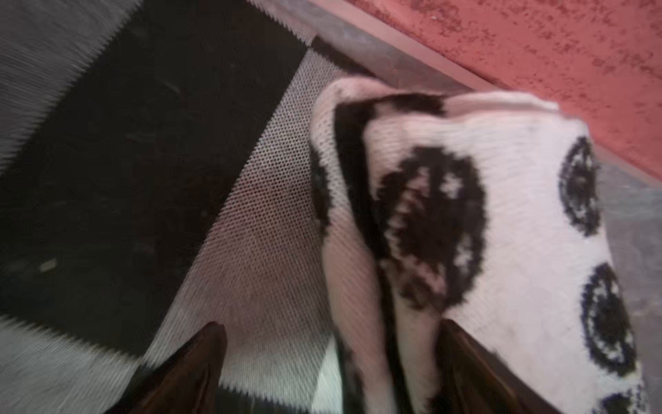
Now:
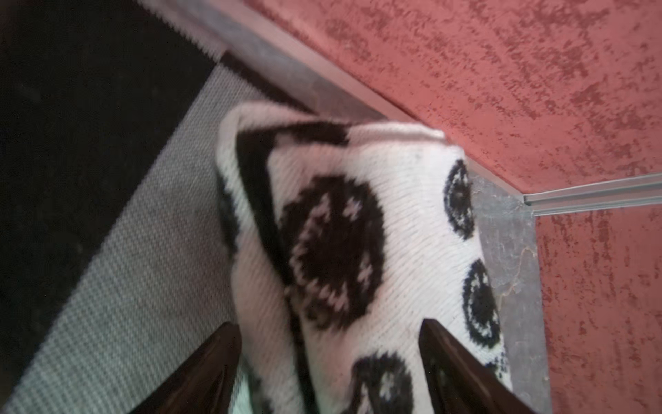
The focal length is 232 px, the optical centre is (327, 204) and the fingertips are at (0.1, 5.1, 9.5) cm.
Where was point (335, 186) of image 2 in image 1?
[435, 159]
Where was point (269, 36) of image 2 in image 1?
[352, 19]
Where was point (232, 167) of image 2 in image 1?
[327, 141]
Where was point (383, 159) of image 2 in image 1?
[490, 131]
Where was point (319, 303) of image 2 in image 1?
[417, 281]
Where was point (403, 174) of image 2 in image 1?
[512, 149]
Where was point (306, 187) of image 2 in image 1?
[406, 157]
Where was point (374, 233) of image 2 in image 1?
[475, 214]
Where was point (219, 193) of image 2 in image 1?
[313, 167]
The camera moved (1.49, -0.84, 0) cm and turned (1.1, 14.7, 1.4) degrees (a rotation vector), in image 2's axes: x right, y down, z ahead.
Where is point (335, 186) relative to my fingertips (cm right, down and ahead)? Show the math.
Match in image 1: (435, 159)
Lens distortion: small
Without the rotation = (435, 159) rotated by (-1.1, -14.7, -1.4) degrees = (368, 165)
Parallax in x = 368 - 335 = 33 px
Pixels from centre = 368 - 327 = 41 px
Depth = (focal length × move right - pixels from centre × move ahead) / parallax = (232 × 1.49 - 41 × 0) / 33 = (345.68 - 0) / 33 = 345.68 / 33 = 10.5 cm
Right of the camera = (x - centre x) × depth / focal length = (335 - 327) × 10.5 / 232 = 0.4 cm
Down from the camera = (y - centre y) × depth / focal length = (186 - 204) × 10.5 / 232 = -0.8 cm
From the fingertips = (right, down, depth) - fingertips = (0.4, -0.8, 10.5) - (0.1, 5.1, 9.5) = (0.3, -5.9, 1.0) cm
If I closed now, would that point be between the fingertips? no
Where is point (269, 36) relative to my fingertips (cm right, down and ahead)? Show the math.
Match in image 1: (352, 19)
Lens distortion: small
Without the rotation = (352, 19) rotated by (-1.1, -14.7, -1.4) degrees = (288, 25)
Parallax in x = 288 - 269 = 19 px
Pixels from centre = 288 - 327 = -39 px
Depth = (focal length × move right - pixels from centre × move ahead) / parallax = (232 × 1.49 - (-39) × 0) / 19 = (345.68 - 0) / 19 = 345.68 / 19 = 18.2 cm
Right of the camera ≈ -4.5 cm
Down from the camera ≈ -12.2 cm
From the fingertips = (right, down, depth) - fingertips = (-4.5, -12.2, 18.2) - (0.1, 5.1, 9.5) = (-4.6, -17.3, 8.7) cm
If I closed now, would that point be between the fingertips? no
